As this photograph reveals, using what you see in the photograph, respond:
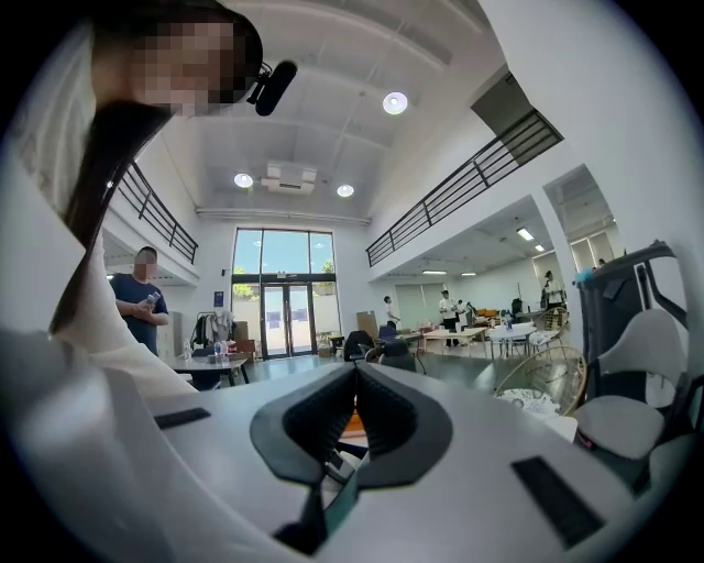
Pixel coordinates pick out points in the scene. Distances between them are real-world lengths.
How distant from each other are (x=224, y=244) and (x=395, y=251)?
16.657 feet

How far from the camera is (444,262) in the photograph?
4661 millimetres

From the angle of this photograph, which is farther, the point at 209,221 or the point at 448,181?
the point at 209,221

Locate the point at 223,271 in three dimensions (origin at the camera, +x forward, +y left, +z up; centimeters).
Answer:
(404.1, 381.2, 31.8)

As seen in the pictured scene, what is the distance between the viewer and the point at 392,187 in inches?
179.85

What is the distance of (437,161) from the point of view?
10.047 ft

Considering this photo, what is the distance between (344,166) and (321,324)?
16.349 feet

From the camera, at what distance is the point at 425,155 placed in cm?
332.3

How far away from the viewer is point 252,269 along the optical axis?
4.557 meters

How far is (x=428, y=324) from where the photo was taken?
18.098ft

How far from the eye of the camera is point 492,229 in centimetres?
266.1

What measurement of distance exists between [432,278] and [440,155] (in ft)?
14.871

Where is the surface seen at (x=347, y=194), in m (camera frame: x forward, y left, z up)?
(4.646, 0.266, 2.658)

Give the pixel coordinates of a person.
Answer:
(141,302)

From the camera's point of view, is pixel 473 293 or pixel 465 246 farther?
pixel 473 293

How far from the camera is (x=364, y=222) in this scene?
5.915 metres

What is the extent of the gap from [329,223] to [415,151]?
356.1 cm

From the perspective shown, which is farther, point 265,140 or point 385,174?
point 385,174
